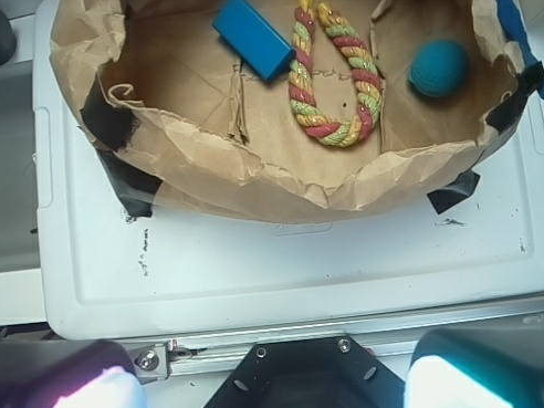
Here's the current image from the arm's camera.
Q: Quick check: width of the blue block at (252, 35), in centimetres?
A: ~2.9 centimetres
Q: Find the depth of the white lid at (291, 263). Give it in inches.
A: ~10.7 inches
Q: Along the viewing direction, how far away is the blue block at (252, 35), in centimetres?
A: ~26.0 centimetres
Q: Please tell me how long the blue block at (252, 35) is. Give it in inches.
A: ~2.6 inches
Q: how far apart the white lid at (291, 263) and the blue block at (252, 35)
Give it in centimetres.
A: ~16.8 centimetres
